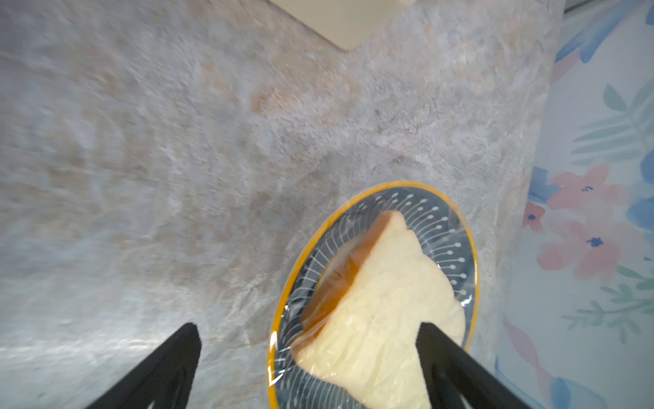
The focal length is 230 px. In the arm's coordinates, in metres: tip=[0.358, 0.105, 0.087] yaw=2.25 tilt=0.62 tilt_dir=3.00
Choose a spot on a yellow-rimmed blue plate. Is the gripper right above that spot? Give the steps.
Yellow-rimmed blue plate: at (418, 186)
Going straight down, the gripper lands at: (263, 272)
Error right in the picture ≈ 0.114 m
Error up in the picture ≈ 0.060 m
Picture right, in the arm's axes = (cos(yaw), sin(yaw)) = (cos(2.25), sin(2.25)) = (-0.628, 0.778)
Picture up, in the arm's axes = (-sin(yaw), cos(yaw)) = (-0.778, -0.628)
Move = error right × picture right + error up × picture up = 0.114 × (-0.628, 0.778) + 0.060 × (-0.778, -0.628) = (-0.118, 0.051) m
Goal = tip + move = (0.358, 0.105) + (-0.118, 0.051) = (0.240, 0.156) m
Distance to move = √((-0.118)² + 0.051²) = 0.129 m
Lined up (within 0.02 m)? 0.129 ≥ 0.02, so no
